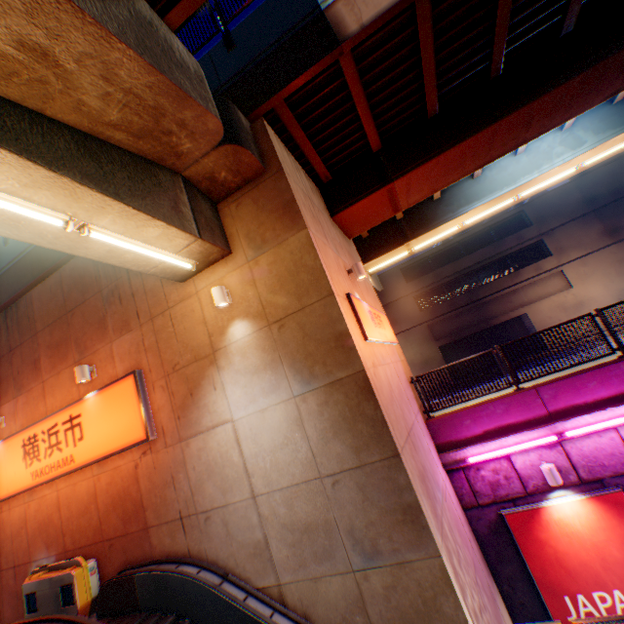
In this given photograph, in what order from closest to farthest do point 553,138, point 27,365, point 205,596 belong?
point 205,596, point 27,365, point 553,138

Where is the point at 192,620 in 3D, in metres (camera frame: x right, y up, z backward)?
(-2.20, -5.68, -5.74)

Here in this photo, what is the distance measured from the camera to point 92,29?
3.35 m

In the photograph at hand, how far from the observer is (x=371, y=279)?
16.7 meters

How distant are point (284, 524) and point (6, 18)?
7674 millimetres

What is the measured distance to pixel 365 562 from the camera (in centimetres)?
519

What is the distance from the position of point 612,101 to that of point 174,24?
1557 centimetres

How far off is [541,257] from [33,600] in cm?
3456

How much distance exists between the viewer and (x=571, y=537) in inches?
289

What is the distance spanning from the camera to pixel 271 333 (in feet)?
20.9

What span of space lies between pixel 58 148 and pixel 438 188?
1029cm

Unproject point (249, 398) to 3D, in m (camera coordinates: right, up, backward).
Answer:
(-1.29, -1.77, -6.39)

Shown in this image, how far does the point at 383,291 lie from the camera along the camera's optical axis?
3059 centimetres

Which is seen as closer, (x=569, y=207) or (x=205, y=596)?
(x=205, y=596)

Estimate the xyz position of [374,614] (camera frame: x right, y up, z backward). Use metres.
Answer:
(1.02, -4.89, -5.04)

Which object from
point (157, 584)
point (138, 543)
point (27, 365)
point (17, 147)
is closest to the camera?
point (17, 147)

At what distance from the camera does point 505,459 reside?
809 centimetres

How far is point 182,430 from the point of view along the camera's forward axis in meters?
6.95

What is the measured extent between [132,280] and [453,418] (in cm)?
946

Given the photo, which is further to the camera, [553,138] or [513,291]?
[513,291]

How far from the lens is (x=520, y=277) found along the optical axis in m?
26.3

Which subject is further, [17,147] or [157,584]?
[157,584]

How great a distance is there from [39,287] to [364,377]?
1048 centimetres
